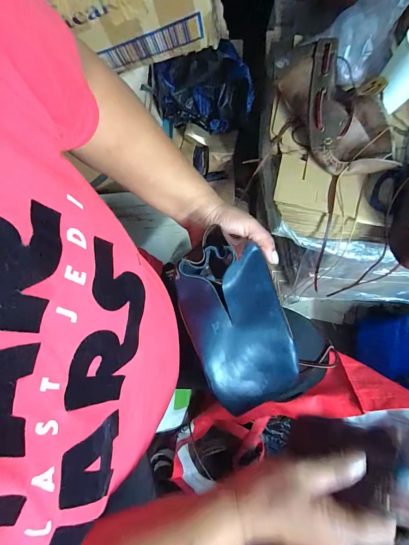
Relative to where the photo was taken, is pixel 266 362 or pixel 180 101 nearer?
pixel 266 362

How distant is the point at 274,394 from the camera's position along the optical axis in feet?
1.078

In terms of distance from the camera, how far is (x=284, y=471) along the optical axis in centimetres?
22.4

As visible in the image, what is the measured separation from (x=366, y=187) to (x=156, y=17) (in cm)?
36.8

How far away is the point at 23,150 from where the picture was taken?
0.484ft

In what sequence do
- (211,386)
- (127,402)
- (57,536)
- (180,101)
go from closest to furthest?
(57,536) → (127,402) → (211,386) → (180,101)

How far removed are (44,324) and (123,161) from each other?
21.8cm

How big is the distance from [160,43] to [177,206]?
26.4 centimetres

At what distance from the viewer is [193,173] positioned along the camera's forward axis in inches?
13.30

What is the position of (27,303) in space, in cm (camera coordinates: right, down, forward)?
(-9.2, 1.7, 13.8)

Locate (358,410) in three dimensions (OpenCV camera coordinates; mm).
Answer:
(243, 221, 433)

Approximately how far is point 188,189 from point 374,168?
10.73 inches

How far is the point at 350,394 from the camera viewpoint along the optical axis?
18.02 inches

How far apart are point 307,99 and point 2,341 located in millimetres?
484

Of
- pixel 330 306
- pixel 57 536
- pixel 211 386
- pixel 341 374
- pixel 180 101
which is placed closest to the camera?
pixel 57 536

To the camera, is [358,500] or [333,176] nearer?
[358,500]

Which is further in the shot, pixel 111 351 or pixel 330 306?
pixel 330 306

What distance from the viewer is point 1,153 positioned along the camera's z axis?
0.135m

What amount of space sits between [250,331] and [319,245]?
0.205 meters

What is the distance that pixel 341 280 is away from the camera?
0.547m

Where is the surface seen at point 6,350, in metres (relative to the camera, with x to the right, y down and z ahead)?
(-0.100, 0.040, 0.131)

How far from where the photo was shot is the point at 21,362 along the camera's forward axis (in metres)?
0.137

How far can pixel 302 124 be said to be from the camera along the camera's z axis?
1.507 feet
